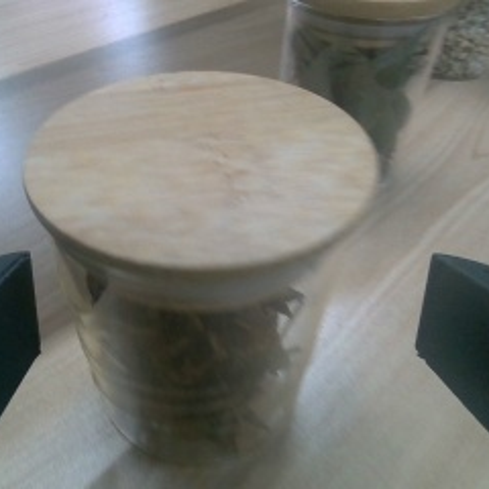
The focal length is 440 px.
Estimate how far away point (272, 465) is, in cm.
12.4
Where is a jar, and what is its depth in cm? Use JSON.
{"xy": [361, 43], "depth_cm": 16.9}
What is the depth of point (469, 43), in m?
0.281
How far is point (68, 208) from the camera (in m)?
0.074
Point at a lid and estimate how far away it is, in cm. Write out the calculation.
Location: (200, 172)
Edge pixels: (25, 178), (375, 166)
Apparent span = √((375 - 25)² + (178 - 166)²) = 350 px
Physical span ≈ 6.4 cm
Distance from the camera = focal length · physical span / apparent span = 440 · 6.4 / 350 = 8.0 cm
